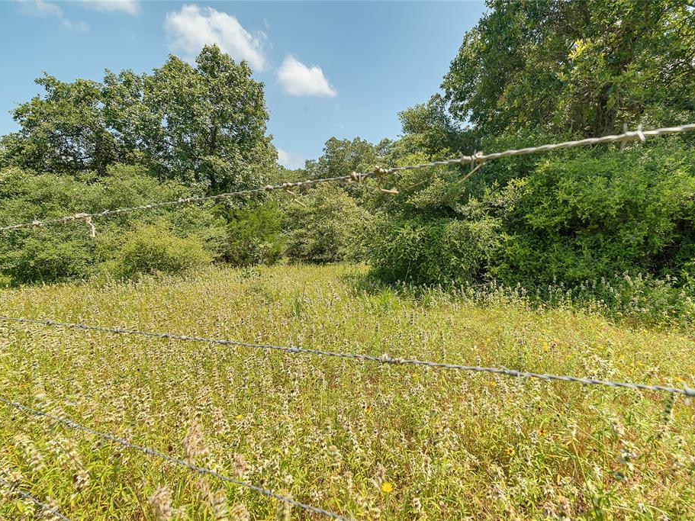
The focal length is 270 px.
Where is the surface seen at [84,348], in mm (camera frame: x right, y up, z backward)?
(-3187, -1082, -3575)

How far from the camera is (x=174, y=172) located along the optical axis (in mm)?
17325

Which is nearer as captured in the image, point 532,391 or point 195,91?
point 532,391

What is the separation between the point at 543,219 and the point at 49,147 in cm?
2595

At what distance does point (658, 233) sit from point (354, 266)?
8.45 metres

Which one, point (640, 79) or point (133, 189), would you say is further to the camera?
point (133, 189)

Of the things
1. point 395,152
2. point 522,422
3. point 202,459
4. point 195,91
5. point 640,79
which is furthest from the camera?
point 195,91

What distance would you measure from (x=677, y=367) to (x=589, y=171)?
4.88m

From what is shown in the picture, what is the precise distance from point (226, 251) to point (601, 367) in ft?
47.0

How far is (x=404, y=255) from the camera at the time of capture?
6895 mm

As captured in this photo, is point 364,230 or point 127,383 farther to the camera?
point 364,230

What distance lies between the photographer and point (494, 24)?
771 cm

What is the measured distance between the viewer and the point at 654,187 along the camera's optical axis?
4988 mm

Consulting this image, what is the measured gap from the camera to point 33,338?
12.1 feet

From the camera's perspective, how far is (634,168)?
5339mm

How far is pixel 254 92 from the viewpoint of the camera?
18905 mm

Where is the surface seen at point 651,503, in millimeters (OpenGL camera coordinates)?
(1874, -1487, -1559)

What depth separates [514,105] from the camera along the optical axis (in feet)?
25.5

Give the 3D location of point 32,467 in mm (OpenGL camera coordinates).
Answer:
(-2072, -1372, -1963)

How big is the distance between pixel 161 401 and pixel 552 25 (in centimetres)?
1193

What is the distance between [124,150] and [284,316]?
19.0m

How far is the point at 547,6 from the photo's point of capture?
717cm

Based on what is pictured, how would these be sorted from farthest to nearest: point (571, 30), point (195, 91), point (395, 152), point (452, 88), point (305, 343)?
point (195, 91)
point (395, 152)
point (452, 88)
point (571, 30)
point (305, 343)
